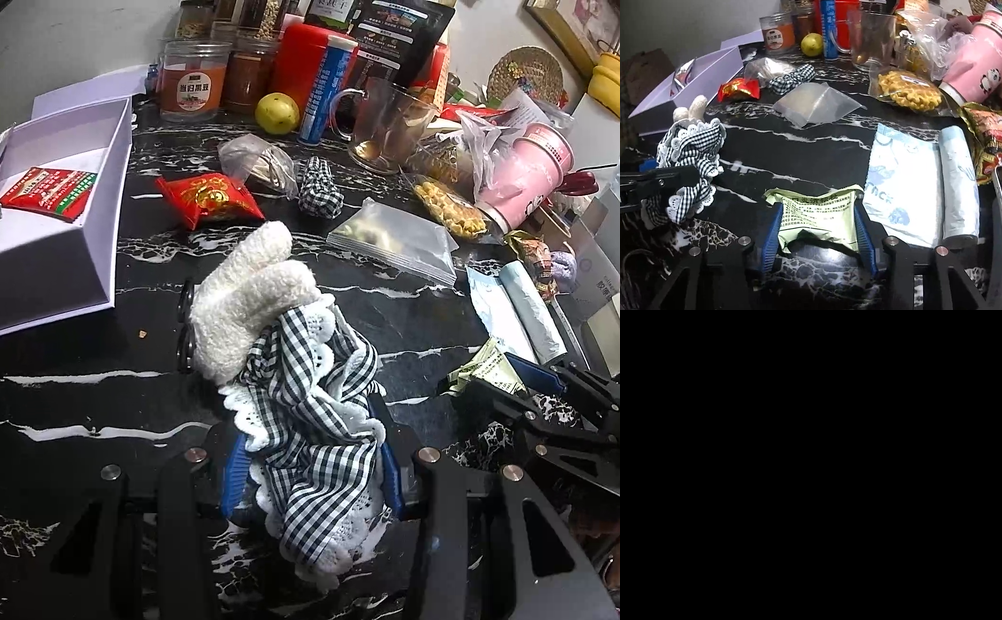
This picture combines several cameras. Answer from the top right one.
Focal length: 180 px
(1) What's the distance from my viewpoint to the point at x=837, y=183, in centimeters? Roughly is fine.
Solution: The point at x=837, y=183 sits about 14 centimeters away.
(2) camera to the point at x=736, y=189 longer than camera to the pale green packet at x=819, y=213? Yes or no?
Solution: yes
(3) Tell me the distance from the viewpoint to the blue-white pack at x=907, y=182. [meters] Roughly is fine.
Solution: Approximately 0.13 meters.
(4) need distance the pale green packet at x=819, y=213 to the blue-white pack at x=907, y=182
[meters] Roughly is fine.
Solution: Straight line: 0.08 meters.
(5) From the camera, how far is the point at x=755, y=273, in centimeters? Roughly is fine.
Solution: 6 centimeters from the camera.
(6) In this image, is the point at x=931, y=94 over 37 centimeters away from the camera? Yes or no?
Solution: no
